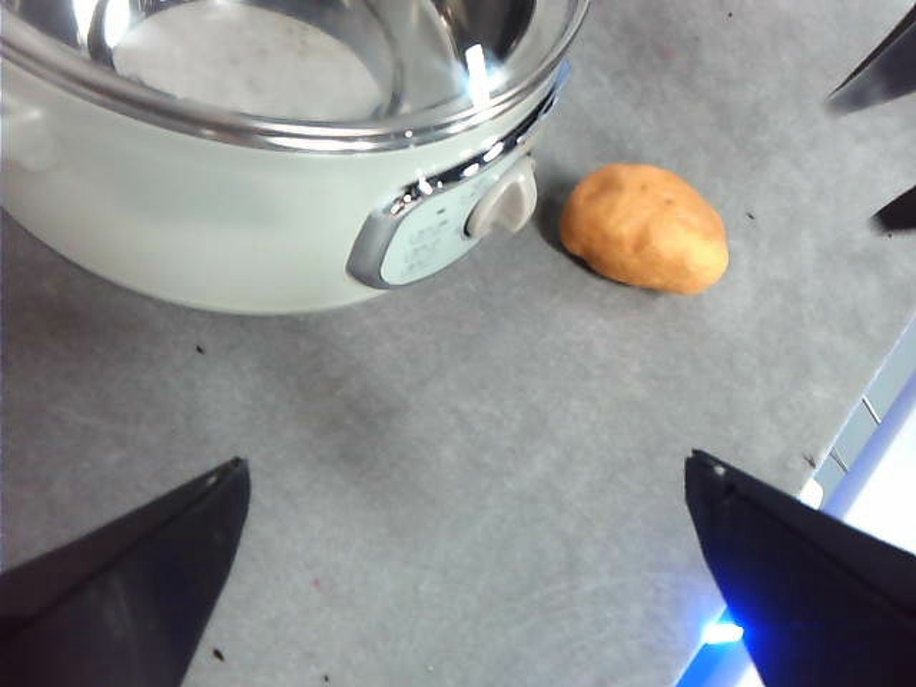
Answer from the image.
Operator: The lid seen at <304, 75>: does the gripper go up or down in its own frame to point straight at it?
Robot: up
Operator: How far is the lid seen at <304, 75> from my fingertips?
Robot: approximately 11.0 inches
